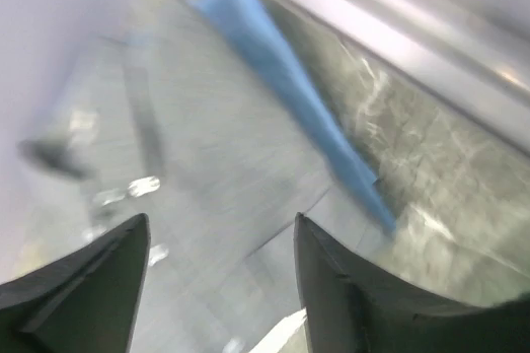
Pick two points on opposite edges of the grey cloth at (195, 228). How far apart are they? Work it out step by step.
True size: about 21.3 cm
Opposite edges: (84, 87), (272, 326)
Size in pixels = sqrt((272 - 84)^2 + (326 - 87)^2) = 304 px
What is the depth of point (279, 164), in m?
0.239
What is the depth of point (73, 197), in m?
0.309
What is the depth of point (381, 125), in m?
0.251
